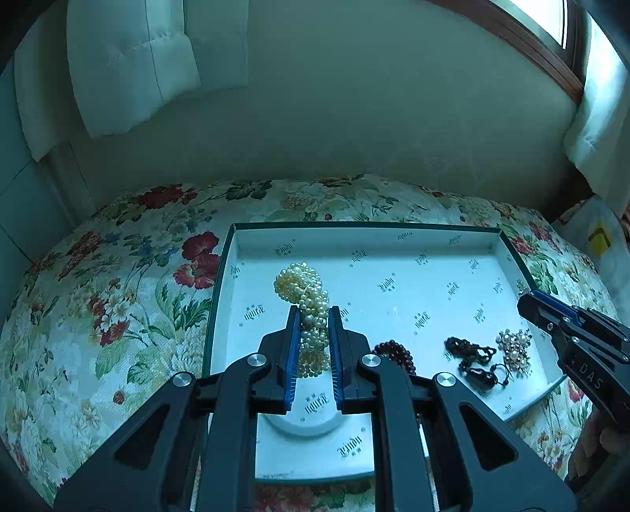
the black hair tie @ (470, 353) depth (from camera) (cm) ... 16.9
